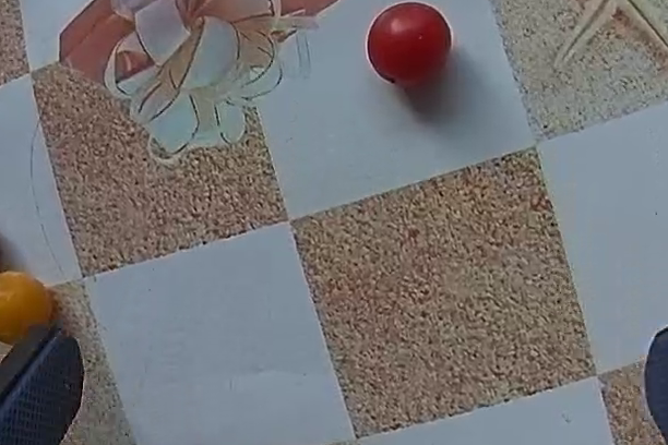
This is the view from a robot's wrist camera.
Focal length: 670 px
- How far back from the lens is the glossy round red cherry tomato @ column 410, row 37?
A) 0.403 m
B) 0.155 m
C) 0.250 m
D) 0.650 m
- B
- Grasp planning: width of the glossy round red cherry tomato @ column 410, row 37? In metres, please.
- 0.019 m
